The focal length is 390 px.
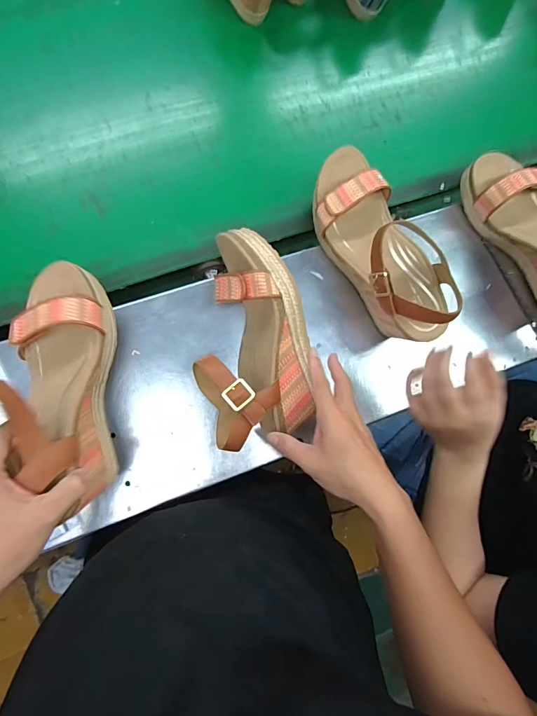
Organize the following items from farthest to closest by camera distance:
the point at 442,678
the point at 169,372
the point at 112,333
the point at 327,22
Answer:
the point at 327,22 > the point at 169,372 > the point at 112,333 > the point at 442,678

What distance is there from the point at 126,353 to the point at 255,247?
0.20 metres

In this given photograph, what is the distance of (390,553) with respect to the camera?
0.34m

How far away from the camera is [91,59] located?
20.24 inches

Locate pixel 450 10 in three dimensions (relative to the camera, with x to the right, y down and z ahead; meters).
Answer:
(0.300, -0.575, 0.648)

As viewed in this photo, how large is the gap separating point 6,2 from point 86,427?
570 millimetres

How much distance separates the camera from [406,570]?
328 mm

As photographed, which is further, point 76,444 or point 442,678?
point 76,444

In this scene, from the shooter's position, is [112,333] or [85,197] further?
[85,197]

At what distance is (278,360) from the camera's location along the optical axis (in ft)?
1.45

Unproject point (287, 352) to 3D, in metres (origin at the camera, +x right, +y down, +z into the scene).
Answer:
(0.021, -0.007, 0.447)

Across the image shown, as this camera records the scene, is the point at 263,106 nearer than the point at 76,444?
No

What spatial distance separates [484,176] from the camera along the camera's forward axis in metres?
0.52

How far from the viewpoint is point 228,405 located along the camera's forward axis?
0.41 meters

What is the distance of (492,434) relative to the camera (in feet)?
1.28

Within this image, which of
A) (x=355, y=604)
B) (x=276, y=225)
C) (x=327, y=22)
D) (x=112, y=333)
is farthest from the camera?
(x=327, y=22)

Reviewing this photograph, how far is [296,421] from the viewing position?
0.46 m

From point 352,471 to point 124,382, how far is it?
0.951 ft

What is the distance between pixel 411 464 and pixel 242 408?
335mm

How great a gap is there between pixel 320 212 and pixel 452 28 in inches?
19.48

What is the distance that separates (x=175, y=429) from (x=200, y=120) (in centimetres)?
41.6

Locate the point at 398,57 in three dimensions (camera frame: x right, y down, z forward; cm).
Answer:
(21.9, -50.5, 66.1)

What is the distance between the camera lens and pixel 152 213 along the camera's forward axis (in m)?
0.52
